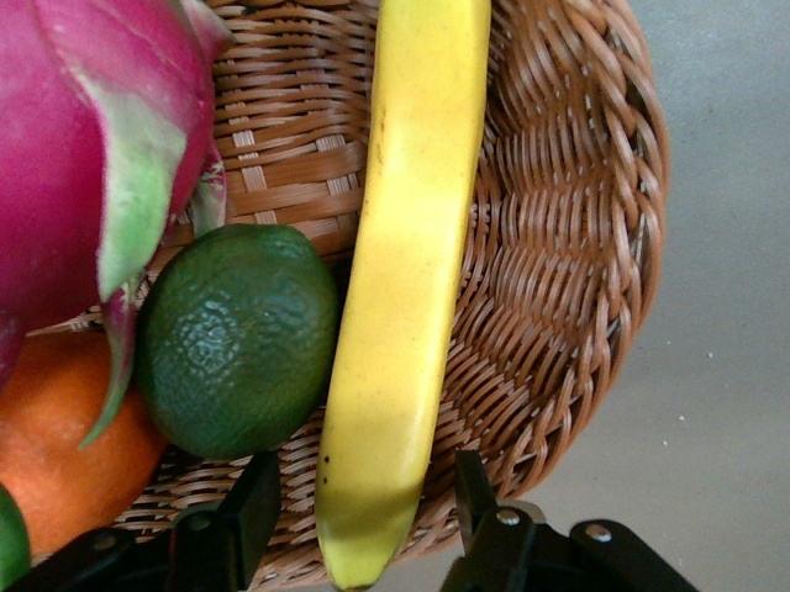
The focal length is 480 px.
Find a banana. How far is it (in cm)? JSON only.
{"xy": [432, 42], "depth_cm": 12.9}
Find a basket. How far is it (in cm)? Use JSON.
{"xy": [565, 233], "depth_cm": 15.4}
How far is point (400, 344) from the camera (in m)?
0.145
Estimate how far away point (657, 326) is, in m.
0.212
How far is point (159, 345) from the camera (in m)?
0.143
